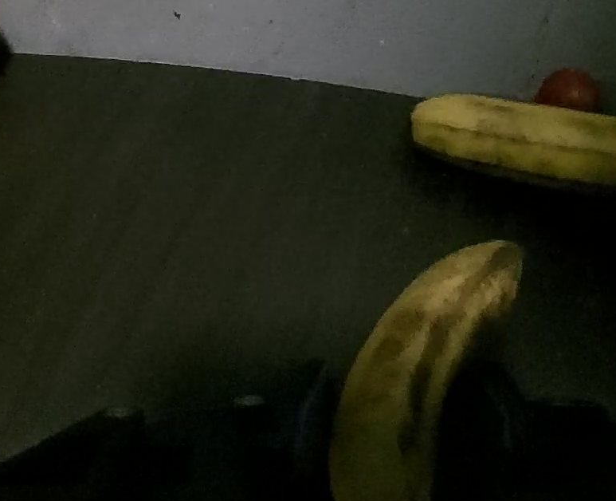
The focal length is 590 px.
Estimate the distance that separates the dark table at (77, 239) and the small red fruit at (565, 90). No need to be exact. The distance is about 206 mm.
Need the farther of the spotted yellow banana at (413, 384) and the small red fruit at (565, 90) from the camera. The small red fruit, by depth.
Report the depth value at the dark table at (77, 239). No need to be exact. The camera is 217 mm from the dark table at (77, 239).
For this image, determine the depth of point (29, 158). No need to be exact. Somewhere near 247 mm.
